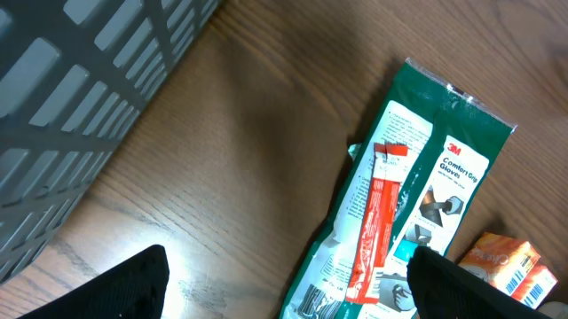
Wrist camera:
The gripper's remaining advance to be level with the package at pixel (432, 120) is 19.4 cm.
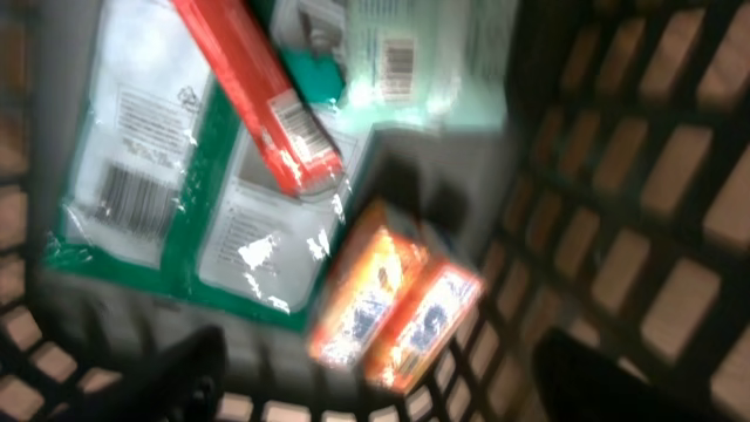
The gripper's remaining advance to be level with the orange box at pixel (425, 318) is 7.1 cm.
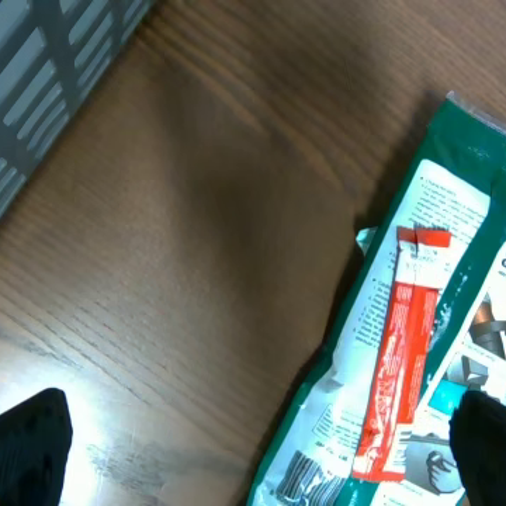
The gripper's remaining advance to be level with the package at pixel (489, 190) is 19.3 cm.
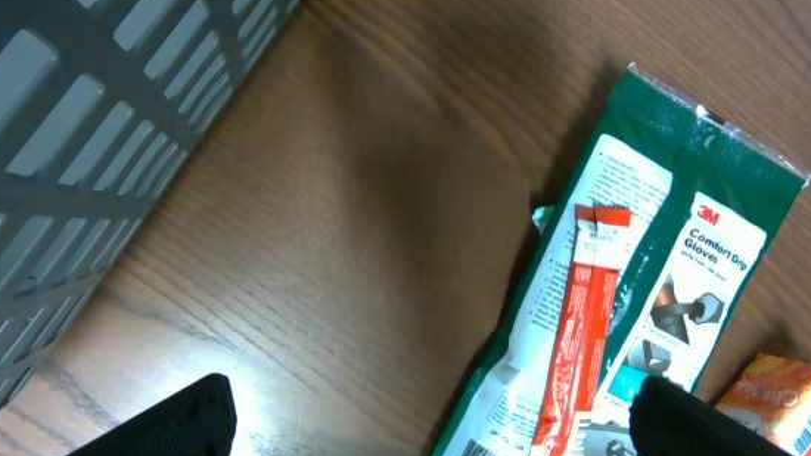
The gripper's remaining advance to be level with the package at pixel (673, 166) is 19.5 cm.
